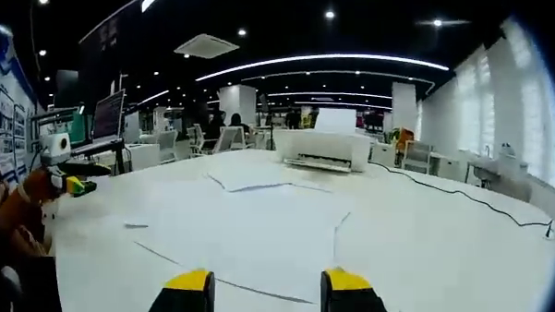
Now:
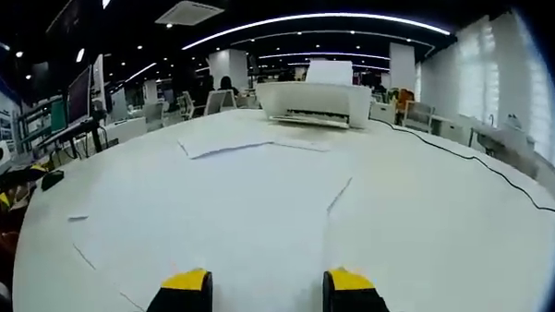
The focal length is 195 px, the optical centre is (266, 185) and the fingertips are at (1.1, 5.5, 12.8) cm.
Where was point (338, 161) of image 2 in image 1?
[340, 199]
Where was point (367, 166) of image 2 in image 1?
[363, 203]
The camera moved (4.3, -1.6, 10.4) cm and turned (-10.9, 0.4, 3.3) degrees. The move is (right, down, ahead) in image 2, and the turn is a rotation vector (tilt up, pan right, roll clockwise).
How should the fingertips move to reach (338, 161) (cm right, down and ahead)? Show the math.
In image 1: (340, 199)
Lens distortion: small
With the camera's turn undone = (340, 199) rotated by (10.9, -0.4, -3.3) degrees = (339, 158)
Disparity in y = 158 − 161 = -3 px, too small to triangulate
Estimated depth ≈ 32.2 cm
Right of the camera ≈ 12.5 cm
Down from the camera ≈ -4.3 cm
From the fingertips = (right, down, depth) − fingertips = (12.5, -4.3, 32.2) − (1.1, 5.5, 12.8) = (11.4, -9.8, 19.4) cm
Is that point where the fingertips would close? no
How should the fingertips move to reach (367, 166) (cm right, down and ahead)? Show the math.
In image 1: (363, 203)
Lens distortion: small
With the camera's turn undone = (363, 203) rotated by (10.9, -0.4, -3.3) degrees = (361, 160)
Disparity in x = 361 − 367 = -6 px, too small to triangulate
Estimated depth ≈ 29.8 cm
Right of the camera ≈ 17.2 cm
Down from the camera ≈ -3.2 cm
From the fingertips = (right, down, depth) − fingertips = (17.2, -3.2, 29.8) − (1.1, 5.5, 12.8) = (16.1, -8.7, 17.0) cm
Is that point where the fingertips would close? no
